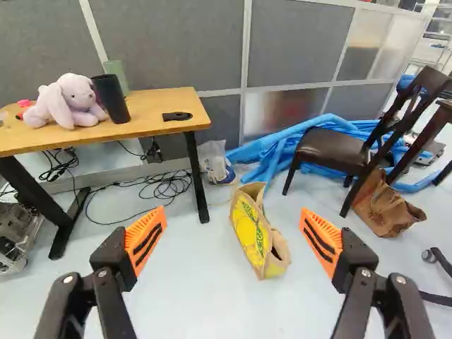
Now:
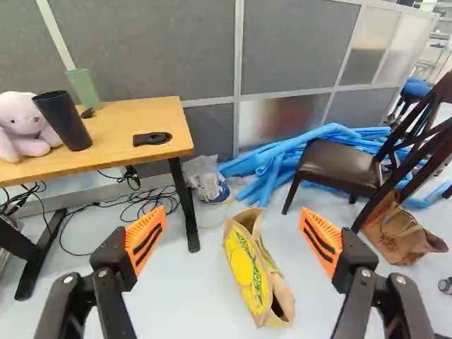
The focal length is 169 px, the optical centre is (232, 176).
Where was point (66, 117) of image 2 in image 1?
[113, 95]
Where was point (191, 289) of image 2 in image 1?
[202, 251]
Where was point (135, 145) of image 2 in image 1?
[164, 120]
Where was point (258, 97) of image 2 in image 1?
[263, 90]
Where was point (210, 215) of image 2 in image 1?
[218, 194]
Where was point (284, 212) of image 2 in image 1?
[284, 193]
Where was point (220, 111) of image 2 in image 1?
[229, 101]
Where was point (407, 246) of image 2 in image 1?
[393, 219]
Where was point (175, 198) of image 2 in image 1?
[186, 180]
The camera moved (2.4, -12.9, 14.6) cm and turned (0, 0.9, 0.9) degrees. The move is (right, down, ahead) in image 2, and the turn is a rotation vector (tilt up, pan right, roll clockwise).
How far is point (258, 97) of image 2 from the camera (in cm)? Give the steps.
Same point in image 1: (263, 90)
Lens distortion: small
With the camera's turn undone = (263, 90) rotated by (0, -0.9, -0.9) degrees = (259, 90)
Shift in y = 90 − 97 = -7 px, too small to triangulate
Depth ≈ 119.4 cm
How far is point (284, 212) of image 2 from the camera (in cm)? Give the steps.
Same point in image 1: (284, 193)
Lens distortion: small
With the camera's turn undone = (284, 193) rotated by (0, -0.9, -0.9) degrees = (281, 192)
Shift in y = 192 − 212 = -20 px
Pixels from centre = 192 − 176 = 16 px
Depth = (focal length × move down − pixels from centre × move ahead) / shift = (169 × (-12.9) − 16 × 14.6) / (-20) = (-2180.1 − 233.6) / (-20) = -2413.7 / (-20) = 120.7 cm
